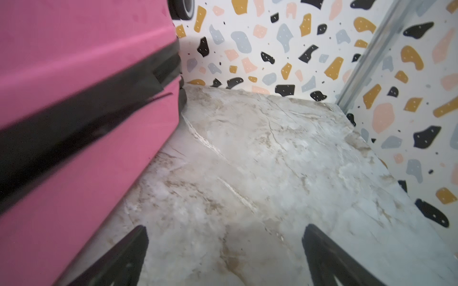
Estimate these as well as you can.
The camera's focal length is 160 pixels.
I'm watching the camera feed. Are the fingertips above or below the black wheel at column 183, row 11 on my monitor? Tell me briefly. The fingertips appear below the black wheel at column 183, row 11 in the camera image.
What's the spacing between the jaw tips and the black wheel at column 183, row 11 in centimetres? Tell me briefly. My estimate: 28.6 centimetres.
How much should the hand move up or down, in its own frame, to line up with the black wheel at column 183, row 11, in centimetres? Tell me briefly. The gripper should go 14.5 centimetres up.
